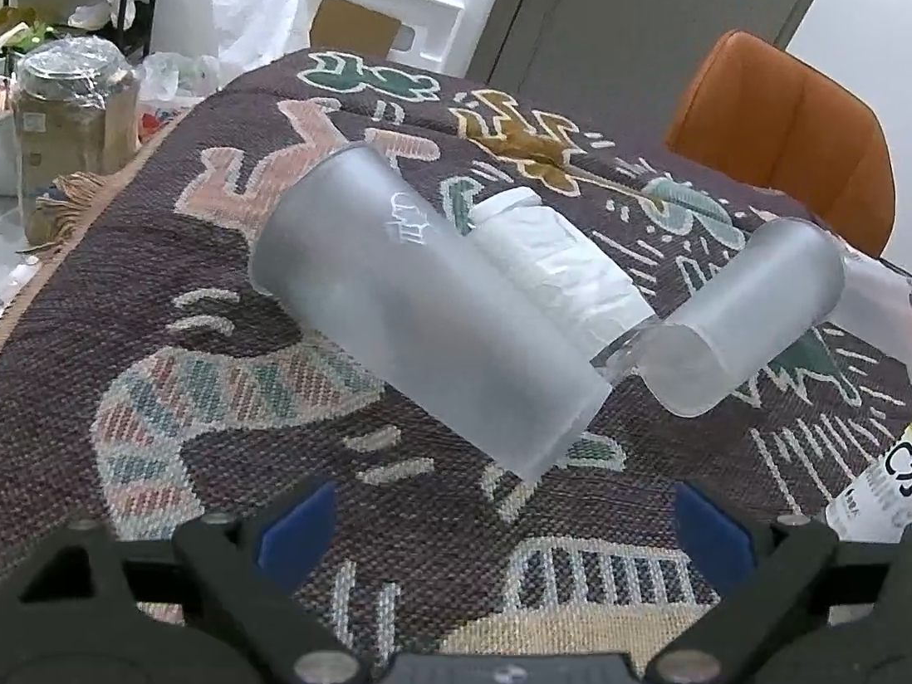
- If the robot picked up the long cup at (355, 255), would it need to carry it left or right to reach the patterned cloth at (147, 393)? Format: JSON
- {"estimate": "left"}
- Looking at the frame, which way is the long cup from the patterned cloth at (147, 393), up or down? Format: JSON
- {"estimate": "up"}
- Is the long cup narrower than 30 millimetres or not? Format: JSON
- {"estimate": false}
